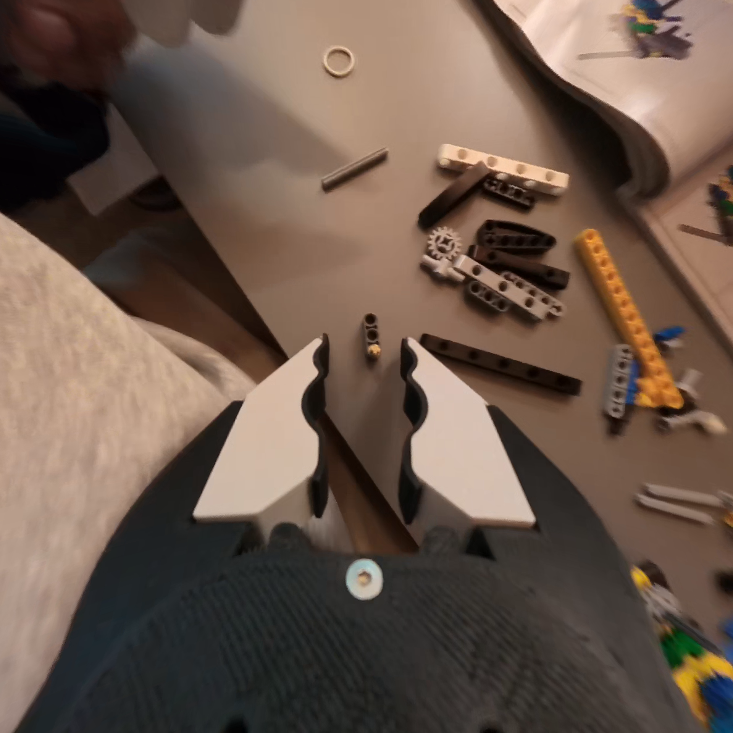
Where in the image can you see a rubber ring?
(338, 59)

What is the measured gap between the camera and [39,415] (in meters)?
0.10

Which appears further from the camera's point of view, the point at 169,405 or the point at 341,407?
the point at 341,407

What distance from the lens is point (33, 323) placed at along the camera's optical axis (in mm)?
105

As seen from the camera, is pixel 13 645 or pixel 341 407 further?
pixel 341 407

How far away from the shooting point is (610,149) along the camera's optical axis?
17.4cm

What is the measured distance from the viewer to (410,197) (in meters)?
0.17

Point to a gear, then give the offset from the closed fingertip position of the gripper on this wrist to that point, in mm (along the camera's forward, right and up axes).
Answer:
(444,242), offset (9, 41, 51)

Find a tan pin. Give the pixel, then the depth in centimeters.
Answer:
[372, 335], 15.8 centimeters

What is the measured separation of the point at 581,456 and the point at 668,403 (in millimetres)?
51

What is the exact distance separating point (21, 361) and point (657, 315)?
283 millimetres

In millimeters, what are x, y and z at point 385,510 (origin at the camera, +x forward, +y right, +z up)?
(159, 10, -75)

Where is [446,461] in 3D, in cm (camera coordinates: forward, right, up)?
(7.5, 1.9, -2.3)

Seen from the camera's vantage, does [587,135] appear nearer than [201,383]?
No

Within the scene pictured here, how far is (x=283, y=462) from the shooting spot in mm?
74

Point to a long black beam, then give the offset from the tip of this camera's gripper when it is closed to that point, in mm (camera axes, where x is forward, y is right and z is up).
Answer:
(499, 363), offset (5, 68, -13)

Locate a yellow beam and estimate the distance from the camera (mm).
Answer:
(622, 313), 162 mm

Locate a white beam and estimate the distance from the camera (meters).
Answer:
(504,168), 0.162 meters

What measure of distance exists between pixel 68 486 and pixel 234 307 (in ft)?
0.34

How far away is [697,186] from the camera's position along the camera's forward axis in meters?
0.17

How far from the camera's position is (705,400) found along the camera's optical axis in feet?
0.56

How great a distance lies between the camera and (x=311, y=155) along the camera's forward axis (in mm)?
164

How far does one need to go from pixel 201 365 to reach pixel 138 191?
2.627 feet
